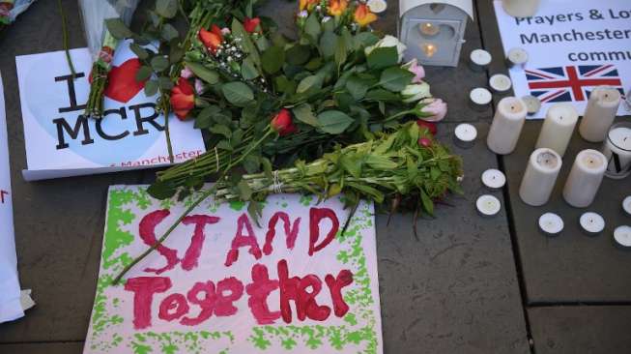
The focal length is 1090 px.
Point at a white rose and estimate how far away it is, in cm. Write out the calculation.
Pixel: (387, 44)
Opposite edges: (366, 46), (406, 46)
Apparent size = 406 - 366 = 40 px
Actual size ≈ 6.5 cm
Distance from the camera = focal length * actual size / apparent size = 1090 * 6.5 / 40 = 177.1 cm
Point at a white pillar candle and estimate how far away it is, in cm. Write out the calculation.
Pixel: (585, 178)
Opposite edges: (573, 206), (595, 150)
Apparent size = sqrt((595 - 573)^2 + (206 - 150)^2) = 60 px
Actual size ≈ 9.4 cm
Distance from the camera = focal length * actual size / apparent size = 1090 * 9.4 / 60 = 170.8 cm
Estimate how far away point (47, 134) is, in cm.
182.7
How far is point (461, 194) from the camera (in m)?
1.78
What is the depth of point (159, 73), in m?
1.85
